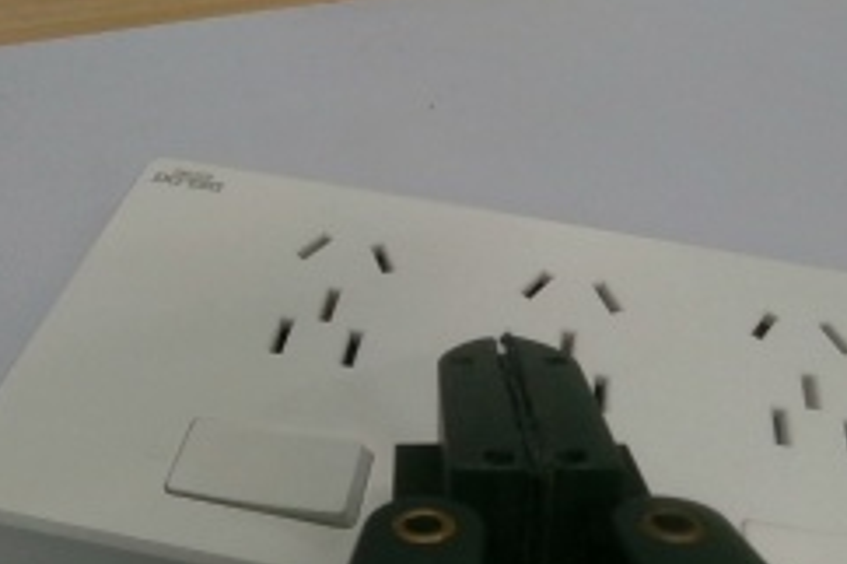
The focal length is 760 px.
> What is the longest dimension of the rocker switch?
0.030 metres
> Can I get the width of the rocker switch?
0.013 metres
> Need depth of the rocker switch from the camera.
0.117 metres
